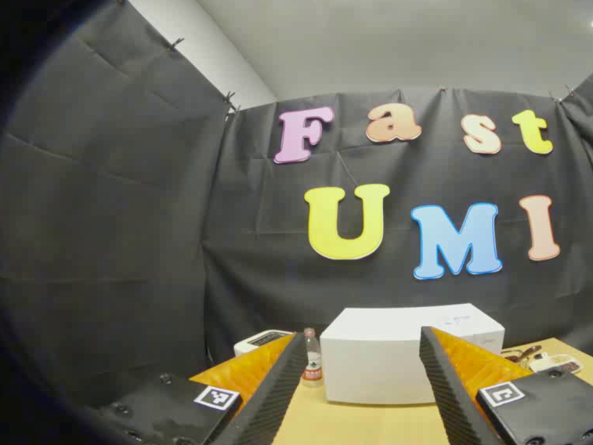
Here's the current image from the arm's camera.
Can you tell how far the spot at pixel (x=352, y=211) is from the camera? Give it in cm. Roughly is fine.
Looks like 98 cm.
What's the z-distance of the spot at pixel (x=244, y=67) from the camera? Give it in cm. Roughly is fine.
I'd say 216 cm.
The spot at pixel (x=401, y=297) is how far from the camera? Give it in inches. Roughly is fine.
Its depth is about 33 in.
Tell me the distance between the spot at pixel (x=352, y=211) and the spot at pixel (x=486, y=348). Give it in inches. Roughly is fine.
About 29 in, straight-line.
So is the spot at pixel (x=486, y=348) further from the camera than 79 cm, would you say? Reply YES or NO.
NO
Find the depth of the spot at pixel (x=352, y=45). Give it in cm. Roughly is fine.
Its depth is about 180 cm.
